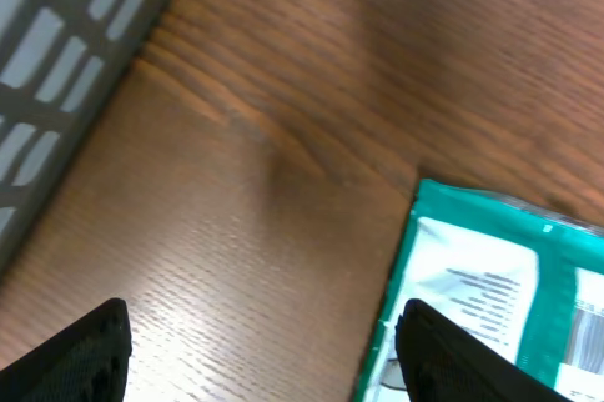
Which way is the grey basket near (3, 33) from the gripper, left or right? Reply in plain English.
With respect to the fingers, the grey basket is located on the left.
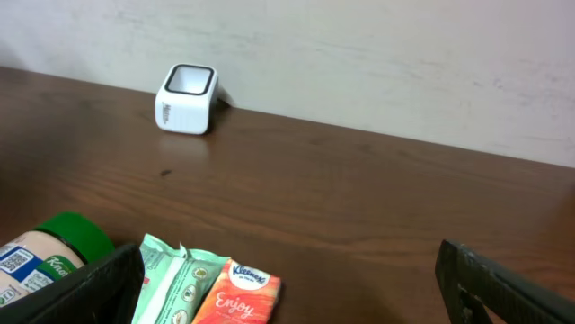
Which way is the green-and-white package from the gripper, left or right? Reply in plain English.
With respect to the fingers, the green-and-white package is located on the left.
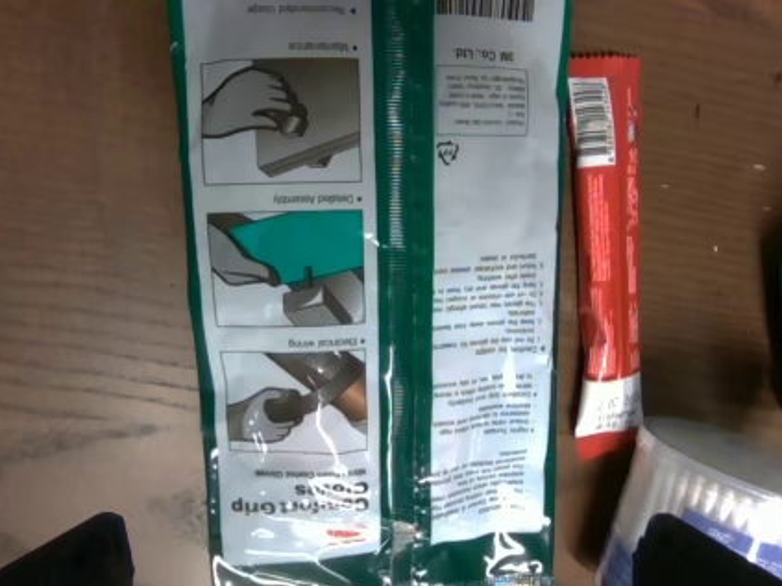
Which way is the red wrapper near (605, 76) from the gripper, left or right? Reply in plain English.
With respect to the fingers, the red wrapper is located on the right.
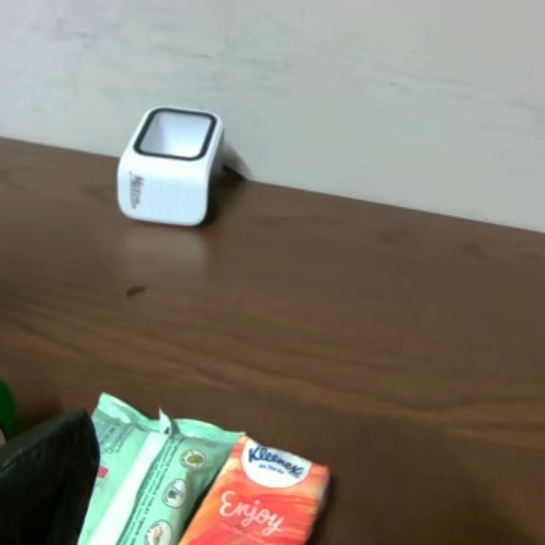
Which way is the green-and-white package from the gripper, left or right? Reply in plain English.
With respect to the fingers, the green-and-white package is located on the left.
